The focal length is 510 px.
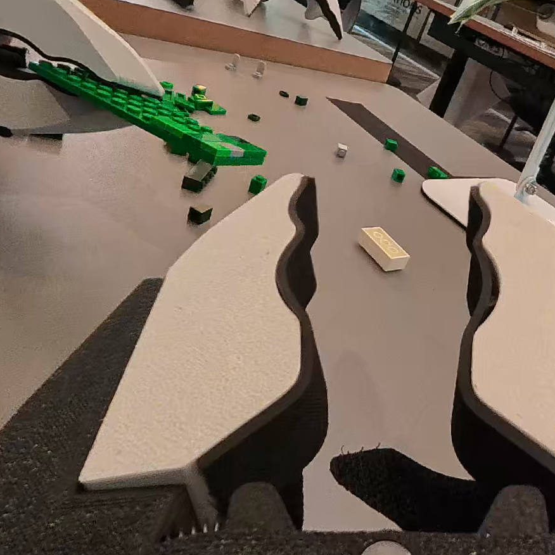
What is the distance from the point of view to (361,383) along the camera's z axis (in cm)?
22.7

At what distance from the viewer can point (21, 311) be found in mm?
220

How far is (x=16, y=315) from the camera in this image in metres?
0.22

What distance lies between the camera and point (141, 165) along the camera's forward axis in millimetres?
329

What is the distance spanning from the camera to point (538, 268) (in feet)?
0.28

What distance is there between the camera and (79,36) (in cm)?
21.9

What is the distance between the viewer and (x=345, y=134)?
47.7cm

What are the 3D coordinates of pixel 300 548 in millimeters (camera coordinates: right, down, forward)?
(4, 27, 55)

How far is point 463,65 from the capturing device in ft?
7.26

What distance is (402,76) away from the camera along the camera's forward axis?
3966 mm
